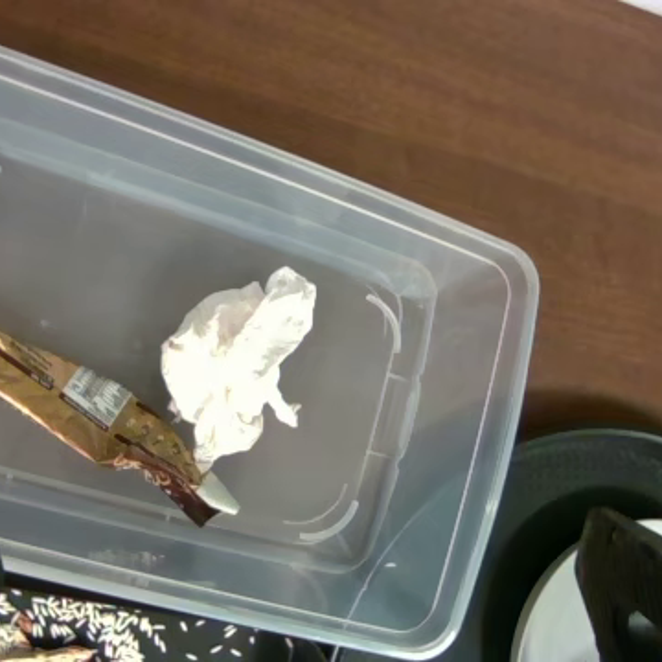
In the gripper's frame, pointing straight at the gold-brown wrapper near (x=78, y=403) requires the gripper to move down.
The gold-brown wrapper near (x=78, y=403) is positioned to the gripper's left.
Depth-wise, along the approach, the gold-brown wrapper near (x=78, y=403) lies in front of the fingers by 0.181 m.
